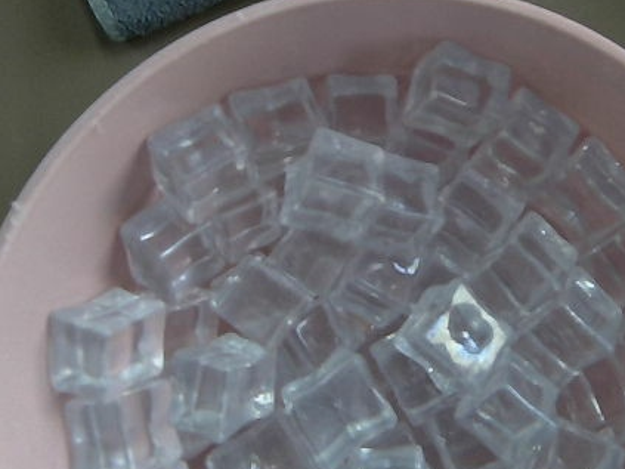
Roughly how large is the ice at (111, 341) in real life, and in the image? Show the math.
Real size ≈ 2.9 cm
Opposite edges: (49, 341), (161, 341)
Size in pixels = 161 - 49 = 112 px
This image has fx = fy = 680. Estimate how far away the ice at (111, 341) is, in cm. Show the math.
Depth = focal length × real size / size in pixels = 680 × 2.9 / 112 = 17.6 cm
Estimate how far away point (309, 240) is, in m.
0.203
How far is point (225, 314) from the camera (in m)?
0.202
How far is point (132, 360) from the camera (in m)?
0.188
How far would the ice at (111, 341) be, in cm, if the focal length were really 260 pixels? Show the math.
Depth = focal length × real size / size in pixels = 260 × 2.9 / 112 = 6.7 cm
